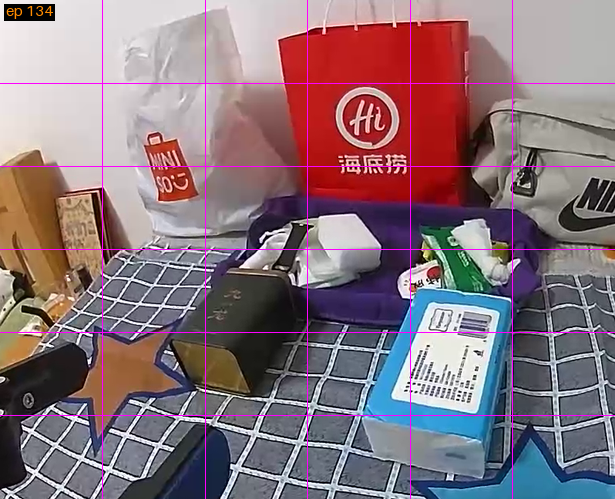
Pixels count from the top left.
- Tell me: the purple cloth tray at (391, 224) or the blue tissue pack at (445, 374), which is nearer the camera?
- the blue tissue pack
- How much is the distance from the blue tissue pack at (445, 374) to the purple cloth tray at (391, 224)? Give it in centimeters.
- 32.9 cm
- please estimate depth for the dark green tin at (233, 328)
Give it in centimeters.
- 42.4 cm
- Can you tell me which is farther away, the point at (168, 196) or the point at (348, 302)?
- the point at (168, 196)
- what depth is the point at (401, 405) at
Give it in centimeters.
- 31.8 cm
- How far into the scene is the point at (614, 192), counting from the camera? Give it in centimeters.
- 48.5 cm
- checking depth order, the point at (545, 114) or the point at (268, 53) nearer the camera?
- the point at (545, 114)
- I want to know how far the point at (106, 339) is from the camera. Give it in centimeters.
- 54.8 cm
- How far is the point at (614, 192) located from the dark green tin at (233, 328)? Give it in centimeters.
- 46.1 cm
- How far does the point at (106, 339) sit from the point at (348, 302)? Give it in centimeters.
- 30.7 cm
